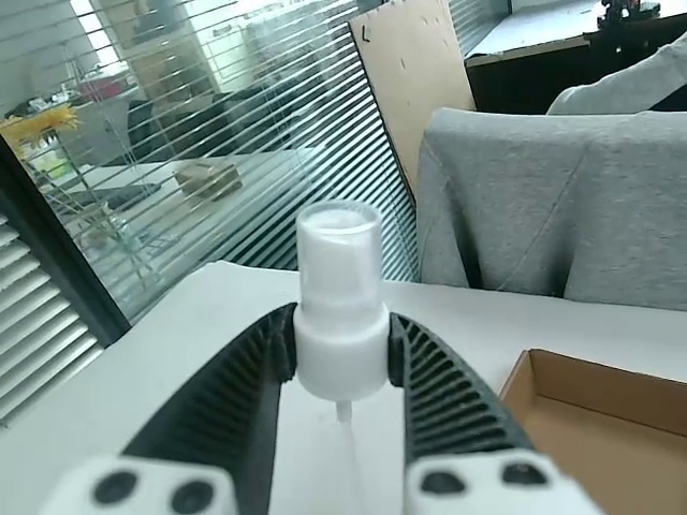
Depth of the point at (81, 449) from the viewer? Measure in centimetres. 55.4
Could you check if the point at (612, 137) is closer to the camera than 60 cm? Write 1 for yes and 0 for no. 1
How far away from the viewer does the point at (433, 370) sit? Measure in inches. 4.2
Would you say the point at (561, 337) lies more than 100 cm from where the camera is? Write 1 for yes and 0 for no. 0
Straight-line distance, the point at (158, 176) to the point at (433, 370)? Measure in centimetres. 82.1
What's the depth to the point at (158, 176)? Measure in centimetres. 83.0
